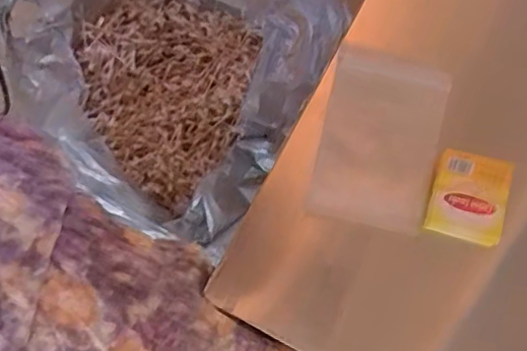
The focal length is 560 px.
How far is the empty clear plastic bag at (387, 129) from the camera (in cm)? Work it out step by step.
Edges: (397, 60), (361, 223)
Real size ≈ 10.1 cm
Size in the image = √((397 - 361)² + (223 - 60)²) = 167 px
Depth = focal length · real size / size in the image = 560 · 10.1 / 167 = 33.9 cm
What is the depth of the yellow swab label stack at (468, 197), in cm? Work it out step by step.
Edges: (479, 155), (460, 239)
Real size ≈ 4.9 cm
Size in the image = √((479 - 460)² + (239 - 155)²) = 86 px
Depth = focal length · real size / size in the image = 560 · 4.9 / 86 = 31.9 cm
